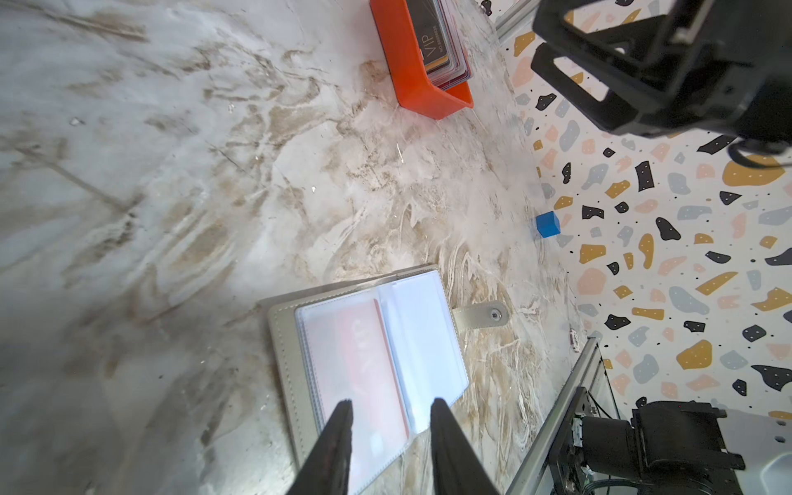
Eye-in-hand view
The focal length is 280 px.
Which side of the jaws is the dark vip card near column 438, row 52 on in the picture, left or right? Right
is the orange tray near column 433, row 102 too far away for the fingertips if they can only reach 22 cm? Yes
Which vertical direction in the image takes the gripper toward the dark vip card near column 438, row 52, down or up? Up
